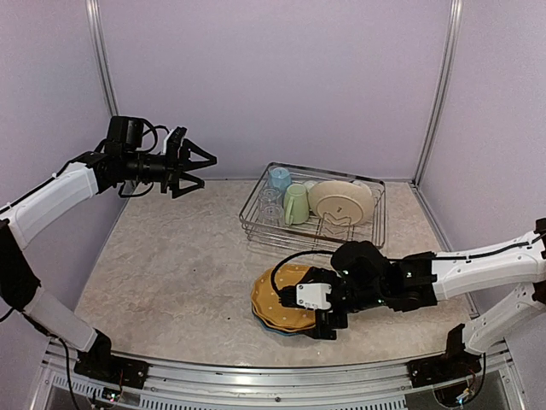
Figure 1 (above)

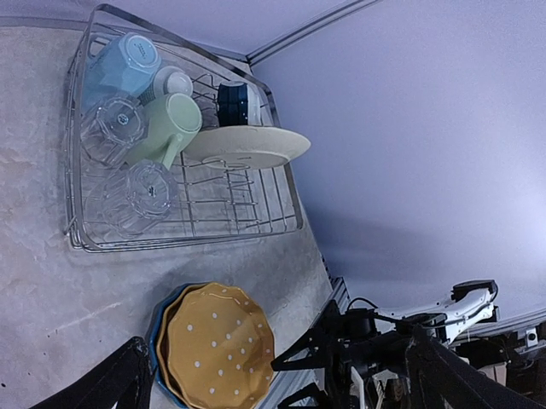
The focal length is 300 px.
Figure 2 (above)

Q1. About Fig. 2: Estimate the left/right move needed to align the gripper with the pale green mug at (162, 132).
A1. Left: 0.130 m

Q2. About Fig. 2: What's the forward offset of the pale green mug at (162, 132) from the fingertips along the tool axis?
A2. About 0.272 m

